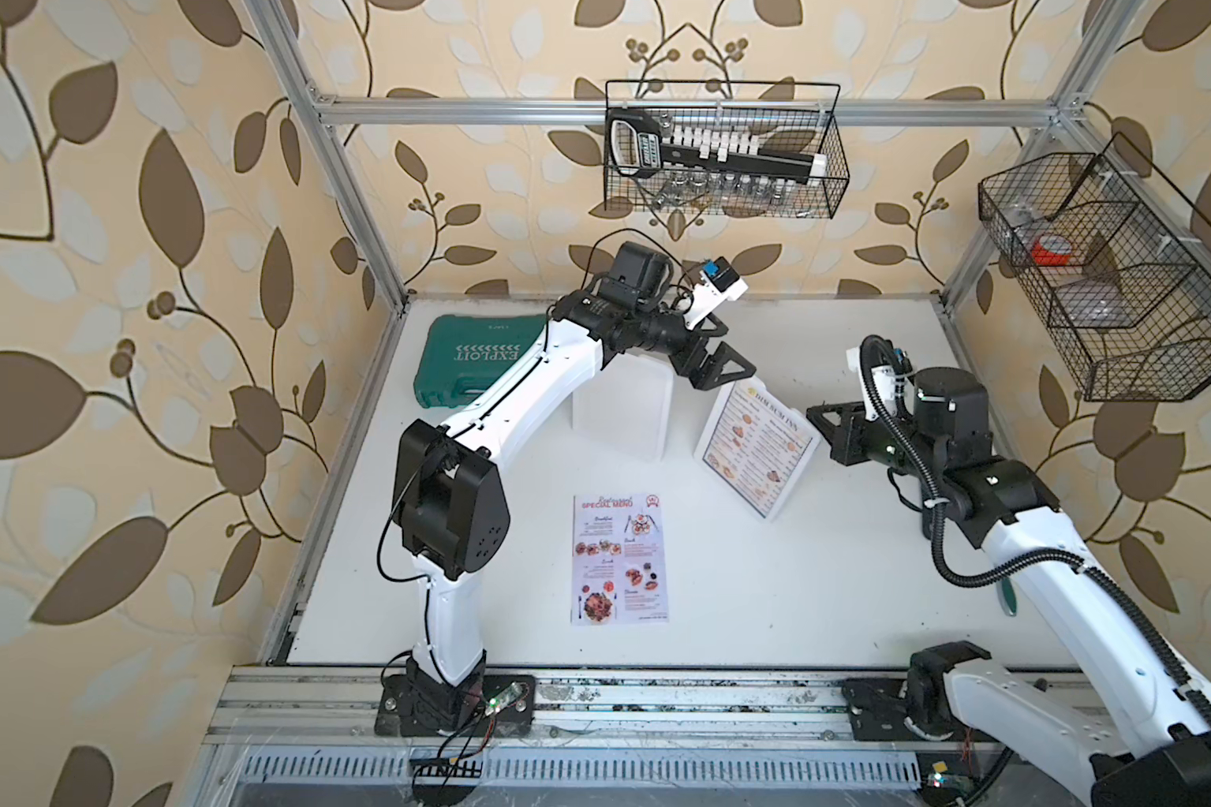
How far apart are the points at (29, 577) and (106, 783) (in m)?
0.26
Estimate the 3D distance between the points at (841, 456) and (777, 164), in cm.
42.0
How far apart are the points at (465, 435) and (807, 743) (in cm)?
59.8
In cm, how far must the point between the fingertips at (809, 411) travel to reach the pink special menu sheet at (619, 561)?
36.6
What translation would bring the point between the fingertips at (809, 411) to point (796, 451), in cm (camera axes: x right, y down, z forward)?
-0.8, 6.0, 3.6
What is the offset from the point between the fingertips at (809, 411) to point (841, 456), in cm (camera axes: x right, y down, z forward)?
0.7, 4.3, -10.1
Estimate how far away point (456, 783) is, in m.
0.71
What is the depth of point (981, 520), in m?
0.53
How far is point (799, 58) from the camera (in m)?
0.88
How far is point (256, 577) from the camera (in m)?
0.83
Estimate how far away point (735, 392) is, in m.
0.86
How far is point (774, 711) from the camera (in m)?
0.76
